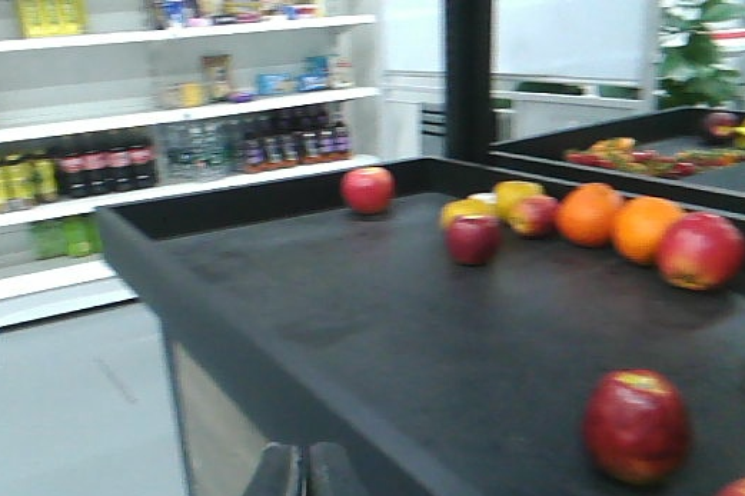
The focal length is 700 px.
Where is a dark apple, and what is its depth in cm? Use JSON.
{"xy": [635, 422], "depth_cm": 52.6}
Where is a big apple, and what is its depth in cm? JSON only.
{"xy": [368, 186], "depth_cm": 132.5}
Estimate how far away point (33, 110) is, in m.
2.89
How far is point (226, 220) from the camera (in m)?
1.33
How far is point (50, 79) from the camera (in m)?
2.88
